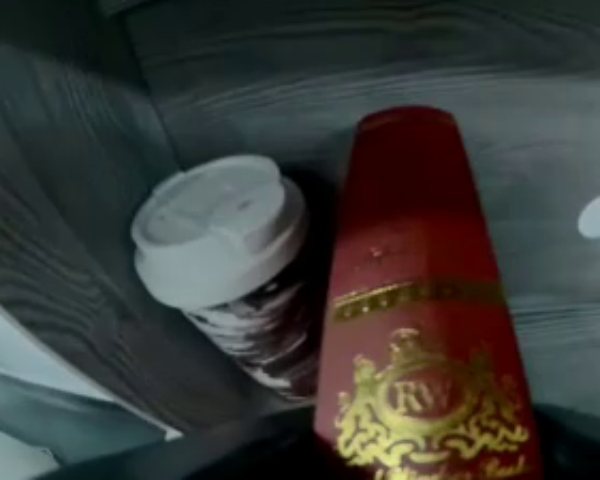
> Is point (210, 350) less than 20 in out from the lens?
yes
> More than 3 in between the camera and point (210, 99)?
yes
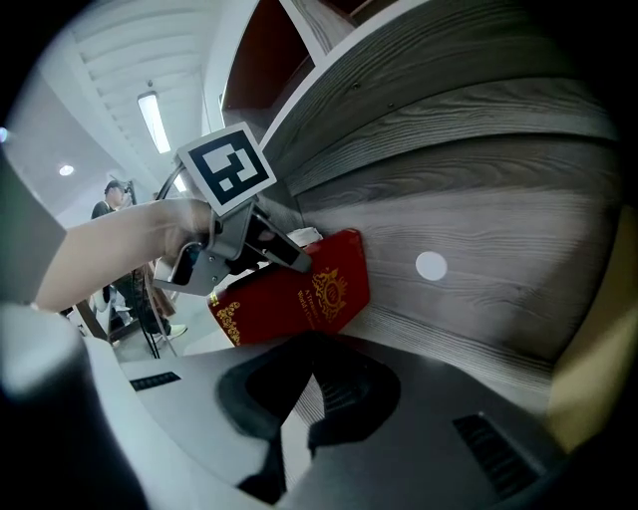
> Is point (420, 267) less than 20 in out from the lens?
yes
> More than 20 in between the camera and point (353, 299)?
no
